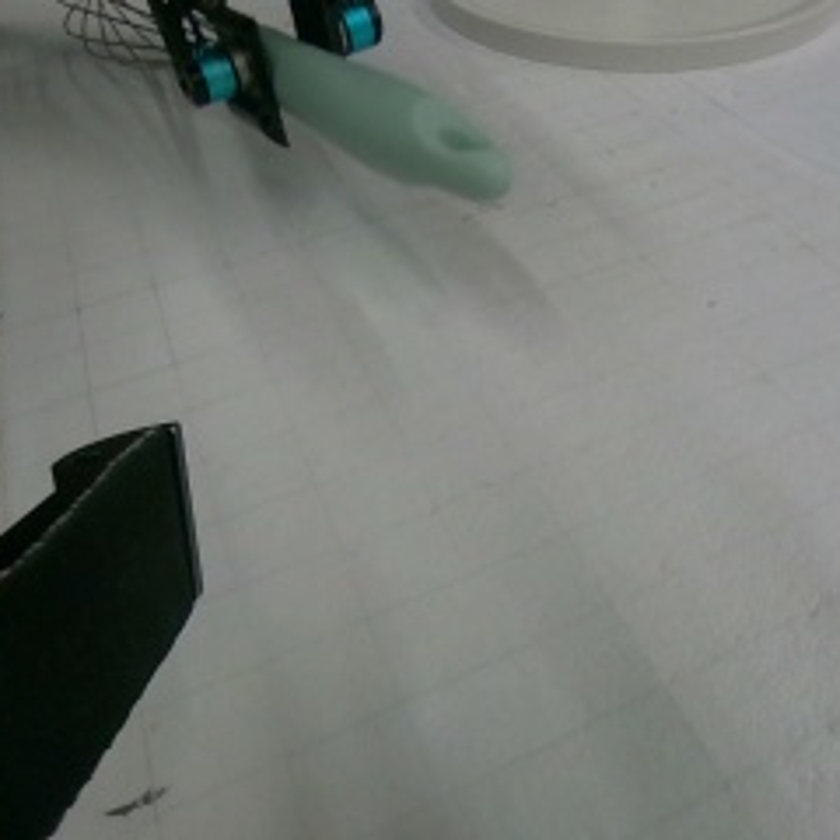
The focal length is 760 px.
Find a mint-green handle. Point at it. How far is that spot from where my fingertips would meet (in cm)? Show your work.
Where the fingertips would meet: at (531, 463), depth ≈ 11.2 cm
Mint-green handle: at (365, 110), depth ≈ 20.2 cm
Ahead = object depth - fingertip depth = 20.2 - 11.2 = 9.0 cm
Right of the fingertips ≈ -3.7 cm
Down from the fingertips ≈ -8.9 cm
Total distance = sqrt(ahead^2 + right^2 + down^2) = sqrt(9.0^2 + (-3.7)^2 + (-8.9)^2) = 13.2 cm
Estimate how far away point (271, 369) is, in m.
0.21
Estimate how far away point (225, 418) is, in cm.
20.2
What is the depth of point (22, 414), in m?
0.21
